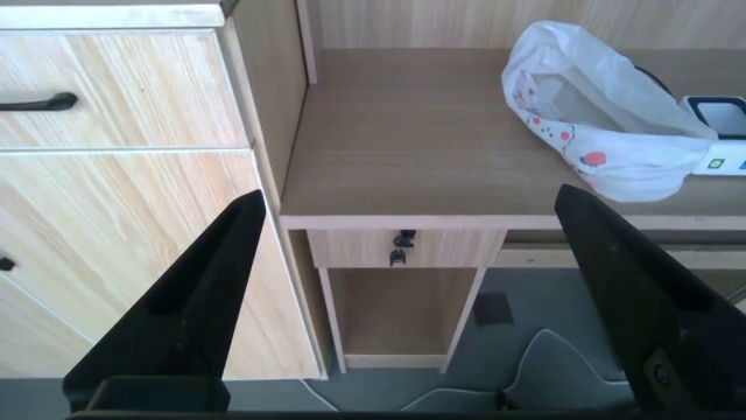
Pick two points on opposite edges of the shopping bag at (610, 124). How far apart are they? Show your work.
Real span ≈ 32.1 cm
Edges: (515, 44), (682, 184)
Apparent span = √((682 - 515)² + (184 - 44)²) = 218 px
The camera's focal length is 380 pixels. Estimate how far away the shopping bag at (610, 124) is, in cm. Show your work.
Distance = focal length · real span / apparent span = 380 · 32.1 / 218 = 56.0 cm
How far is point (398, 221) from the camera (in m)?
0.497
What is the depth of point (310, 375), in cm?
91.2
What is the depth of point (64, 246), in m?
0.524
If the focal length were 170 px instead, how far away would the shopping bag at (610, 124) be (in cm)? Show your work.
Distance = focal length · real span / apparent span = 170 · 32.1 / 218 = 25.0 cm
